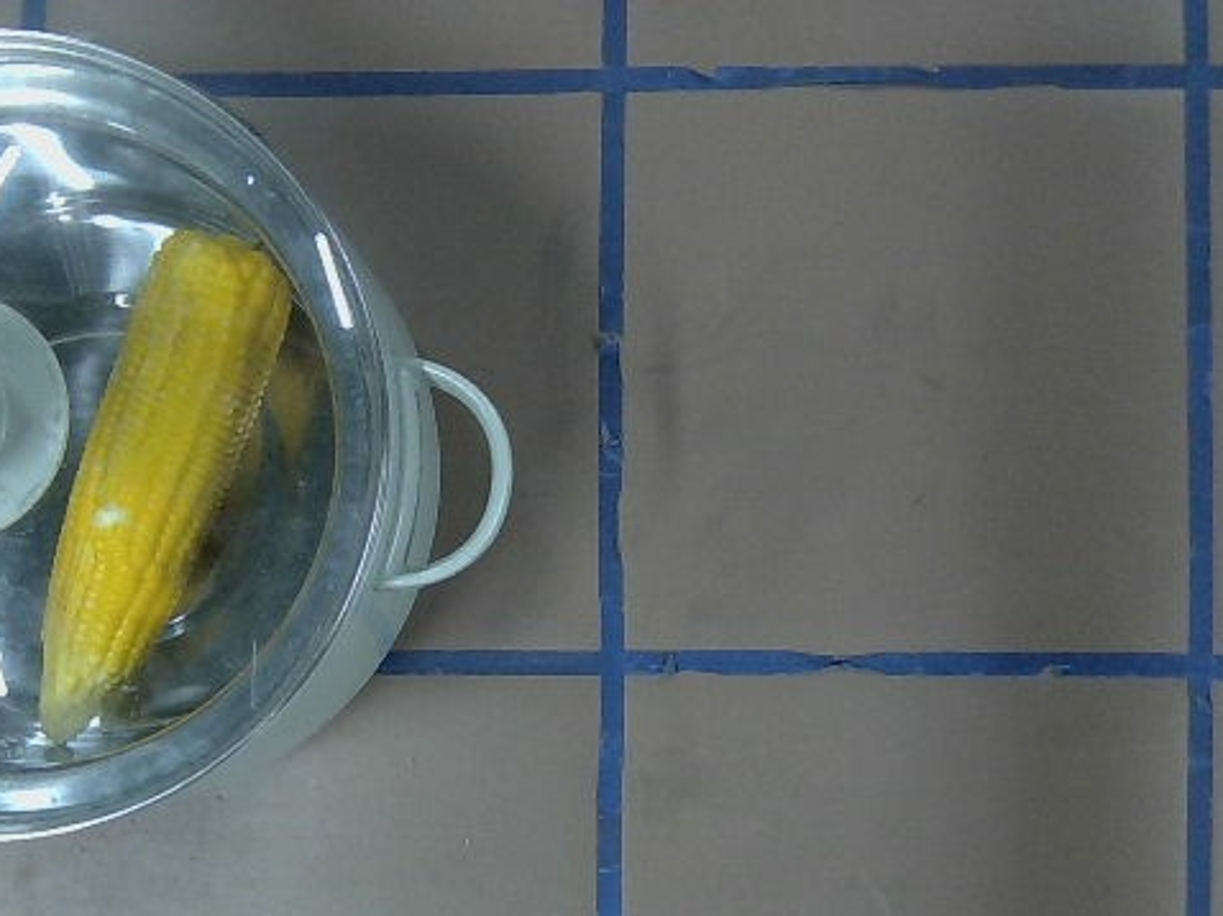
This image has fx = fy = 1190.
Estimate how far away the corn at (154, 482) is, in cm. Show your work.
Actual span ≈ 18.1 cm
Edges: (66, 739), (238, 241)
Span in the image = sqrt((238 - 66)^2 + (739 - 241)^2) = 527 px
Distance from the camera = focal length * actual span / span in the image = 1190 * 18.1 / 527 = 40.9 cm
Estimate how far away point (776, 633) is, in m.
0.481
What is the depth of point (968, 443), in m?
0.479
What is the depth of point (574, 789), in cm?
48.4
